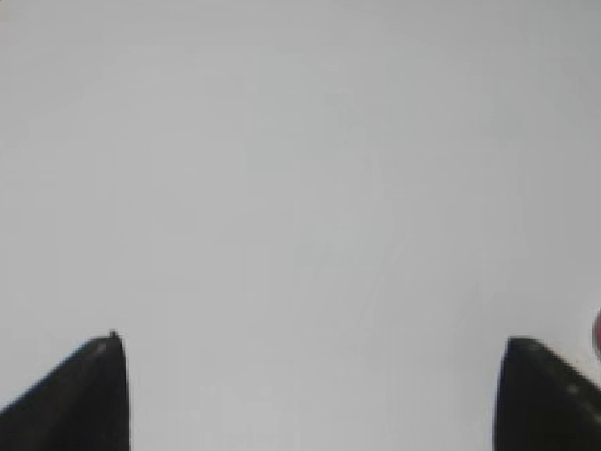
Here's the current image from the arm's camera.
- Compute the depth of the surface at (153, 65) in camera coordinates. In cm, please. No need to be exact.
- About 55 cm
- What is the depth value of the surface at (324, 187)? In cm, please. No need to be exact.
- About 47 cm
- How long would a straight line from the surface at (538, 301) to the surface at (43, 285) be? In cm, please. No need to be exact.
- About 28 cm
